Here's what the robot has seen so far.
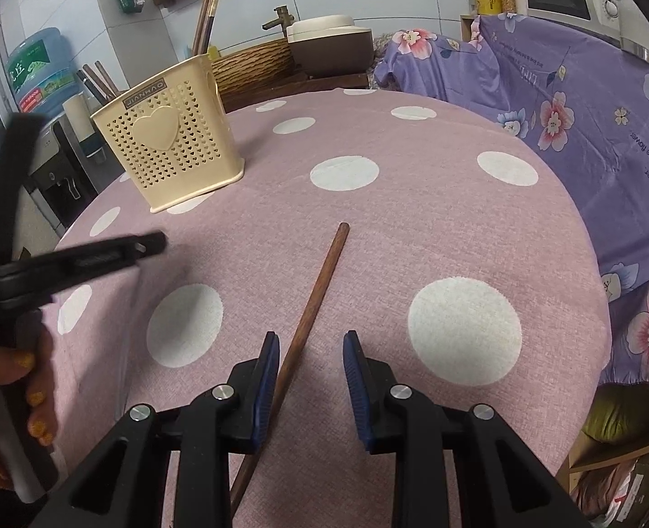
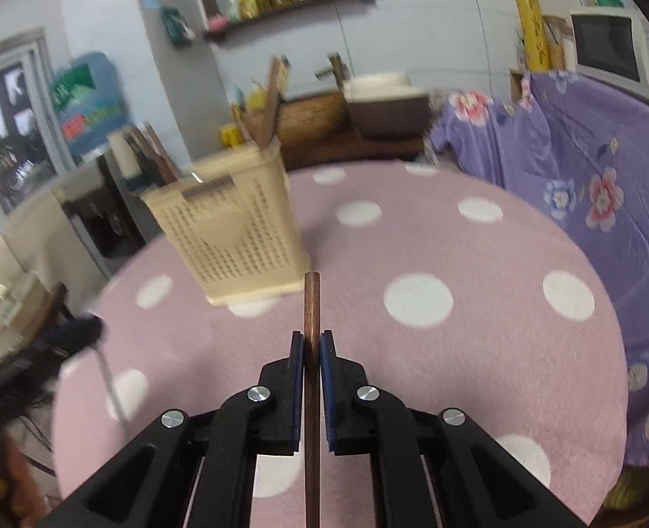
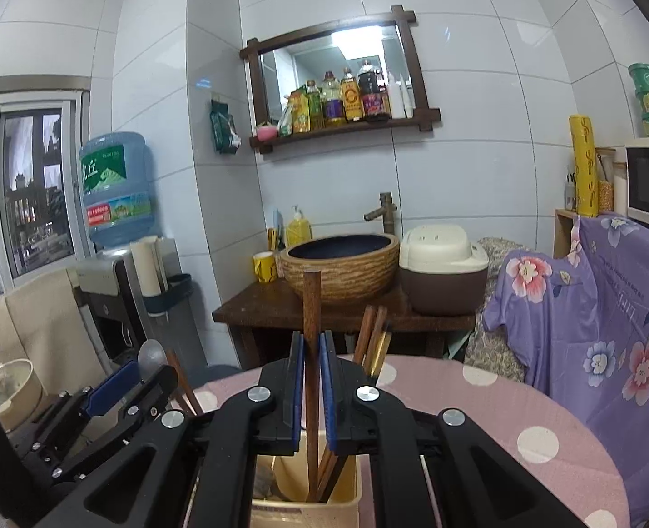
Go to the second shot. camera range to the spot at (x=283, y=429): 0.06 metres
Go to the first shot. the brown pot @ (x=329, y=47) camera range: 0.57 metres
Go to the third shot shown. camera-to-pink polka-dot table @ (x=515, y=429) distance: 0.28 metres
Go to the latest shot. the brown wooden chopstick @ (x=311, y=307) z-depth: 0.12 metres
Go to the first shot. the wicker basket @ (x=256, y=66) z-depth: 0.67 metres
